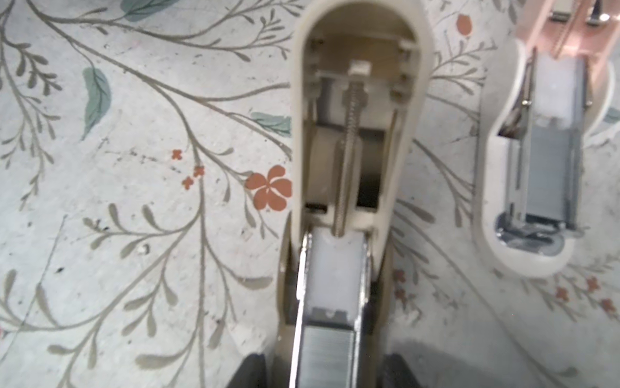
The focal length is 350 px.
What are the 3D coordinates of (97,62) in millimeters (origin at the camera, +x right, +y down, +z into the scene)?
(-79, -46, 132)

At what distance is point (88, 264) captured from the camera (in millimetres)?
112

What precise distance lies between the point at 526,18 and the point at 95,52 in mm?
148

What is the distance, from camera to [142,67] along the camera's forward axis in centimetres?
13.0

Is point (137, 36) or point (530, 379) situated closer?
point (530, 379)

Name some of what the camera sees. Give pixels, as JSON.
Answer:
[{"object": "cream stapler", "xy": [358, 49]}]

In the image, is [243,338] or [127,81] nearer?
[243,338]

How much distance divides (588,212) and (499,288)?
0.04m

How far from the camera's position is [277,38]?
0.13 meters

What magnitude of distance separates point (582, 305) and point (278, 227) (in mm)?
94

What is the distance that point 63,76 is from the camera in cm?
13.1

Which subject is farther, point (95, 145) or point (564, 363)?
point (95, 145)

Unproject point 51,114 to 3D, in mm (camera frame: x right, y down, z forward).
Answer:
(-91, -27, 127)

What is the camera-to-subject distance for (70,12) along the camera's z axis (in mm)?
139

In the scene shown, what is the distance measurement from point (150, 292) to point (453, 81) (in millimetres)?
120

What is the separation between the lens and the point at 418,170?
115 millimetres

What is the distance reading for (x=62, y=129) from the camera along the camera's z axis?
0.12 meters

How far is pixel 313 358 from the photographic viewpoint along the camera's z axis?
83 millimetres
